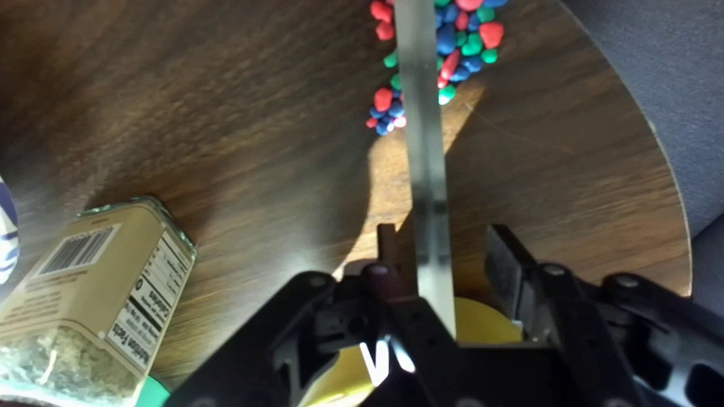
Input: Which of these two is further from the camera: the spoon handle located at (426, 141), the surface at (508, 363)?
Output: The spoon handle located at (426, 141).
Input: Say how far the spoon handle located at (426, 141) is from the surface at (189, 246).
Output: Roughly 5.2 inches.
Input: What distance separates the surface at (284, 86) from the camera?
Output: Roughly 6.3 inches.
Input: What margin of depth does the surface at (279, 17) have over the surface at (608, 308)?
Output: Roughly 1.2 inches.
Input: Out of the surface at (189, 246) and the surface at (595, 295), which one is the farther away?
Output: The surface at (189, 246).
